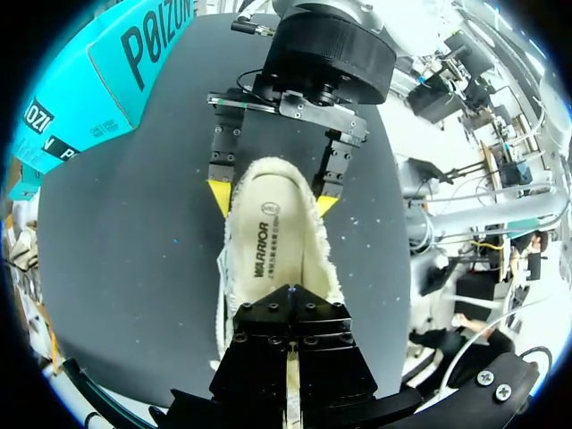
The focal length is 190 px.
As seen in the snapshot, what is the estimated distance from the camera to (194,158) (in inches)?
7.24

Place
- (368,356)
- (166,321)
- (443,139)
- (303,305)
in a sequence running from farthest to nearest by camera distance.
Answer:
(443,139)
(368,356)
(166,321)
(303,305)

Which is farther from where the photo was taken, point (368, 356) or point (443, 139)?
point (443, 139)

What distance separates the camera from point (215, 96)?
0.367ft

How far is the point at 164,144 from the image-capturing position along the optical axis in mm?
174

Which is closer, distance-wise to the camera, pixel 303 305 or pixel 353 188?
pixel 303 305

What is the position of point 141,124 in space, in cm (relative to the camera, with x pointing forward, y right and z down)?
(16.5, -19.6, -12.5)

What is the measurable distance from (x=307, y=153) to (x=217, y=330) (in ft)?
0.753

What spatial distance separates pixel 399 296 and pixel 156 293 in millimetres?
328

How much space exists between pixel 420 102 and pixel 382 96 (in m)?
2.155

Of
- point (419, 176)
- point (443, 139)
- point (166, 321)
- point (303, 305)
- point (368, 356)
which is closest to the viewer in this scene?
point (303, 305)

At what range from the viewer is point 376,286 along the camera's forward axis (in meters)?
0.232

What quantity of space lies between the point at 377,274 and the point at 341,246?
0.074 meters

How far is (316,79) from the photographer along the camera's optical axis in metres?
0.077

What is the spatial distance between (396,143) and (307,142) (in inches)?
60.13

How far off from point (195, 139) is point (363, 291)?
0.925 feet

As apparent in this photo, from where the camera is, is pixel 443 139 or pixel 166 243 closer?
pixel 166 243

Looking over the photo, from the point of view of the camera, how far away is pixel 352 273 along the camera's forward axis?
222 mm

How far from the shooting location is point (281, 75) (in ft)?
0.268

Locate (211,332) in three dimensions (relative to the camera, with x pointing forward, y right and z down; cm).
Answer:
(16.6, -8.6, 12.2)

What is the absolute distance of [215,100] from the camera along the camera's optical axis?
112mm

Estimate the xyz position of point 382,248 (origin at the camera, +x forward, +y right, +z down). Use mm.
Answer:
(242, 129, 39)

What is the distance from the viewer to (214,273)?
177 mm
